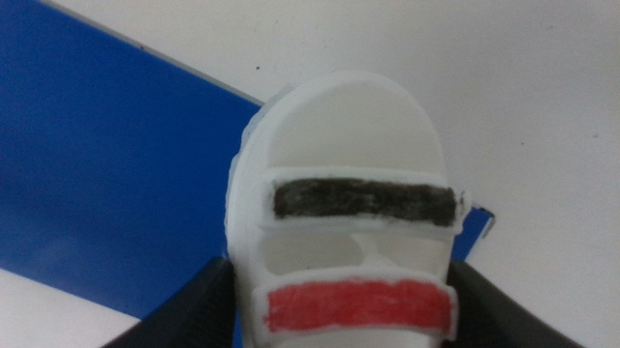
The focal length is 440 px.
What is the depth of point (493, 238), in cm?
19.0
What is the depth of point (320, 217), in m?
0.09
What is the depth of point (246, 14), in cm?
16.7
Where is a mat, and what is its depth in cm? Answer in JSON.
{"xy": [87, 165], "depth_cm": 17.3}
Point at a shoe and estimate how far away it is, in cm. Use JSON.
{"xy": [350, 145], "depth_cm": 10.2}
